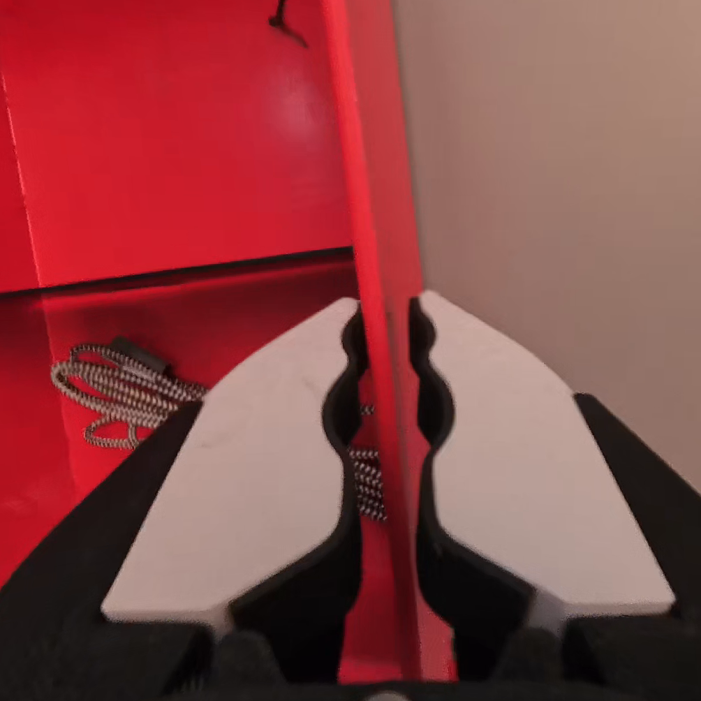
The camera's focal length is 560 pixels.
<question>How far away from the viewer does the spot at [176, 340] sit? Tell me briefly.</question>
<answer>Depth: 10.0 inches.</answer>
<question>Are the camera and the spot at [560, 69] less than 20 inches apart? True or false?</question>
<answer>True</answer>
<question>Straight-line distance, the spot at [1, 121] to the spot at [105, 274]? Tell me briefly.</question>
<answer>Approximately 3.2 inches.</answer>
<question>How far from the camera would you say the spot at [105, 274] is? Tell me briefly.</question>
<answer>10.3 inches or so.</answer>
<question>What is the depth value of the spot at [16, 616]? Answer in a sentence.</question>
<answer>The camera is 2.7 inches from the spot at [16, 616].</answer>
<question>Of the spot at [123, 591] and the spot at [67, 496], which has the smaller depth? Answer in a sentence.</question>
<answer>The spot at [123, 591] is nearer the lens.</answer>
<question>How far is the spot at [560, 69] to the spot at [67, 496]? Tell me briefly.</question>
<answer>Around 11.0 inches, point to point.</answer>
